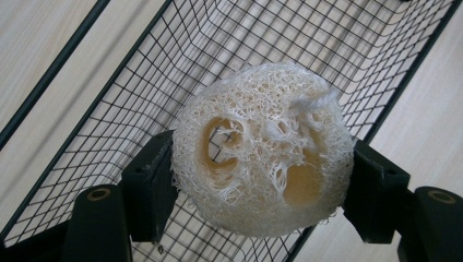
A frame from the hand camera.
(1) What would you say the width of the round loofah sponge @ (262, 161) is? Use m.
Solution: I'd put it at 0.049 meters.
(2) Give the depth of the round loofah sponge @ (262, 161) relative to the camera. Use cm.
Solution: Roughly 6.6 centimeters.
